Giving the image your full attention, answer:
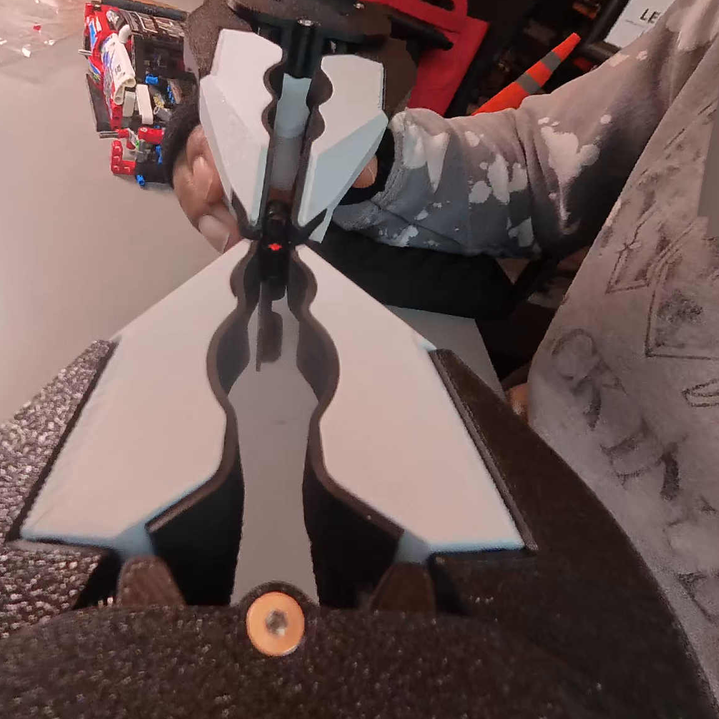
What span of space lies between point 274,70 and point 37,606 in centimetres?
17.3

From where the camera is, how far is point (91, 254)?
27.6 cm

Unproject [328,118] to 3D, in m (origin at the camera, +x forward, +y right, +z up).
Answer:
(0.154, -0.011, 0.079)

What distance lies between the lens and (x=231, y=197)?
0.137 metres

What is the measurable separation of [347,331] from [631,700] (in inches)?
2.53

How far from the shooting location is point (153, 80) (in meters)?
0.354

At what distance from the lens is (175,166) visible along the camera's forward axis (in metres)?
0.193

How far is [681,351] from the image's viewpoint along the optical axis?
244 millimetres

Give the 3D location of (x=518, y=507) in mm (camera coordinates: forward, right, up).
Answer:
(75, 20, -19)

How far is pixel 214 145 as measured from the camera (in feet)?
0.475

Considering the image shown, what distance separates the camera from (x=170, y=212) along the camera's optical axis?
0.332m

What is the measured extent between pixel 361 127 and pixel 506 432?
114 millimetres

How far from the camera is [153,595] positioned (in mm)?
57

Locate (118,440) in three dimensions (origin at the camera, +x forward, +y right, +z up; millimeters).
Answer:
(73, -37, -12)

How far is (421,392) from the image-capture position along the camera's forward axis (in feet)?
0.295
